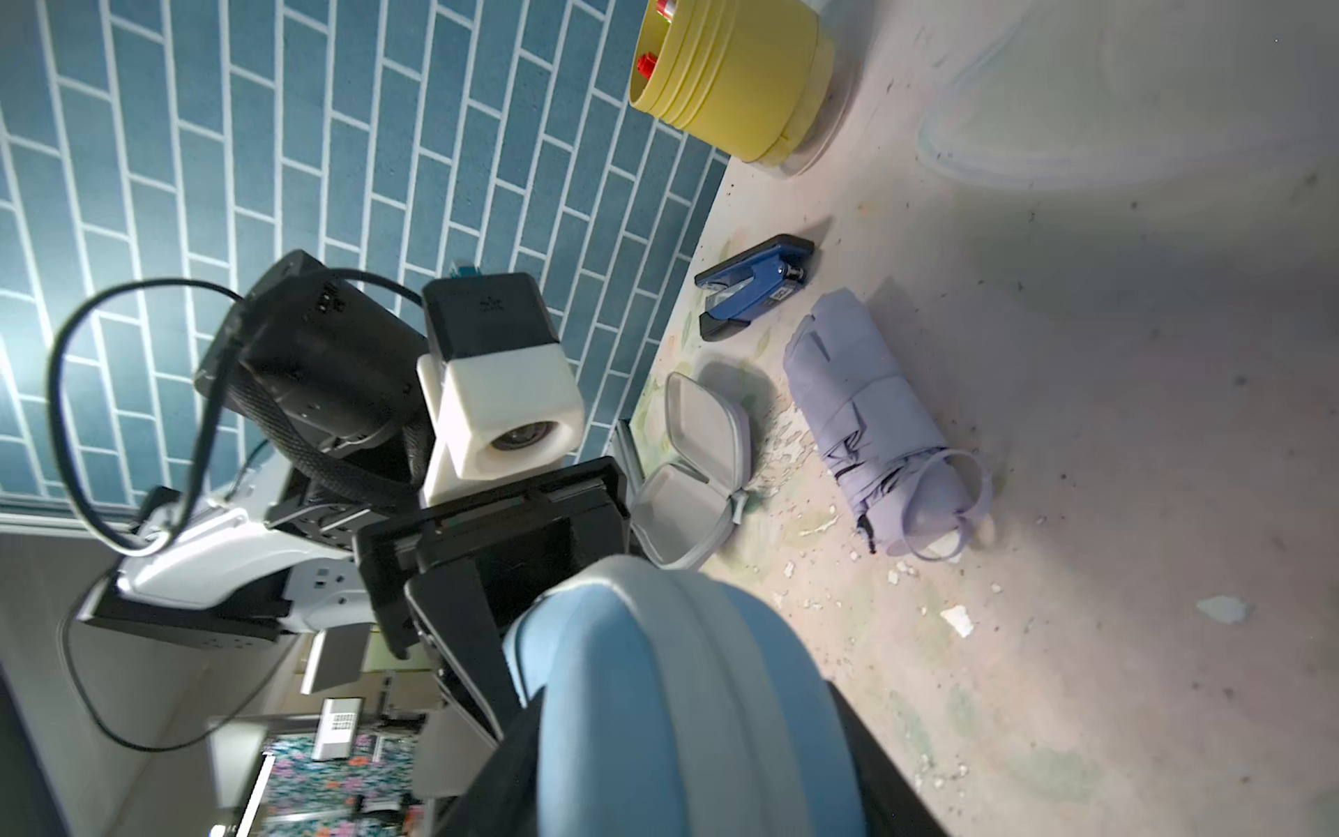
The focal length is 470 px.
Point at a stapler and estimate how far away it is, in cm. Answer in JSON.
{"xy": [760, 277], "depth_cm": 41.2}
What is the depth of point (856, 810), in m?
0.06
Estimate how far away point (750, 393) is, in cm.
44.5
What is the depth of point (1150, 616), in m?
0.18
